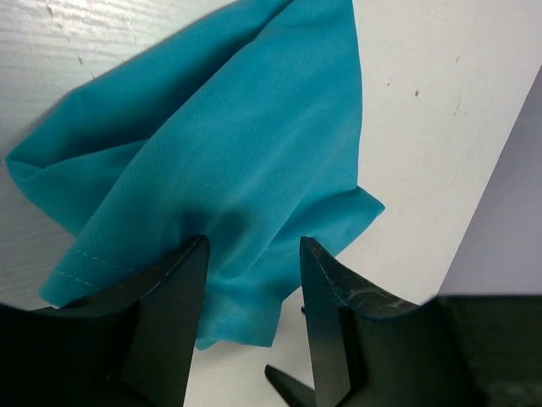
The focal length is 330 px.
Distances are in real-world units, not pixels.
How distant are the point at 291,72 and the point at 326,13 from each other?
39 millimetres

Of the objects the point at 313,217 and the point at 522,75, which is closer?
the point at 313,217

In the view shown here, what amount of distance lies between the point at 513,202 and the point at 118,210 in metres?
0.763

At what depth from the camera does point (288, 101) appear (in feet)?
0.562

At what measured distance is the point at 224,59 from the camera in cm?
16.5

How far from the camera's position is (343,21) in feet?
0.589

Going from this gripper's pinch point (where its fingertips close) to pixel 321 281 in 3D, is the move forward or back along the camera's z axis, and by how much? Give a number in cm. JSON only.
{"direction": "back", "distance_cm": 5.5}

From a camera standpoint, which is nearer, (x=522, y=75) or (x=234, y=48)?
(x=234, y=48)

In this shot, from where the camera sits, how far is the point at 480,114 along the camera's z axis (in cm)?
45.6

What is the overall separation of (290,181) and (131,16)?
0.110 metres

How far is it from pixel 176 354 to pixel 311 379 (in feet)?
1.365

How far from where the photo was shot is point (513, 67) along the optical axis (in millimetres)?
460

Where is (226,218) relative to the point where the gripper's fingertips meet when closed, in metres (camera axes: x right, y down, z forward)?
(-0.014, -0.011, 0.022)

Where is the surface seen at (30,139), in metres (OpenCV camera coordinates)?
(-0.096, -0.028, 0.135)

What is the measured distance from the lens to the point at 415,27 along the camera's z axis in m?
0.276

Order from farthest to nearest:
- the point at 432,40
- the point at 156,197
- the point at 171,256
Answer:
the point at 432,40, the point at 156,197, the point at 171,256

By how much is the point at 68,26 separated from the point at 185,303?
11.7 cm

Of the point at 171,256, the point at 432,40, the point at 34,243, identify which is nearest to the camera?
the point at 171,256

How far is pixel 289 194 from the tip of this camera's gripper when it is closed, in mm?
52

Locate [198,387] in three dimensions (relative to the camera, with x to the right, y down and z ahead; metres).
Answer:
(-0.059, 0.160, 0.294)

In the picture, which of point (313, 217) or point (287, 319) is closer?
point (313, 217)

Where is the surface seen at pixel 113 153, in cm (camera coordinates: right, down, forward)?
(-6.5, -2.3, 14.1)

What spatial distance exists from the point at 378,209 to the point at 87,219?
0.200m

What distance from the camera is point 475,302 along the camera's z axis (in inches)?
1.35

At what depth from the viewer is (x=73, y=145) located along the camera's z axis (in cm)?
14.3

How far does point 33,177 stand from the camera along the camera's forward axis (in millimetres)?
133

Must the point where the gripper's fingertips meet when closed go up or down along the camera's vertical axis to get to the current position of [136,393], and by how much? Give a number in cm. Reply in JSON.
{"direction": "down", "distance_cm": 2.7}
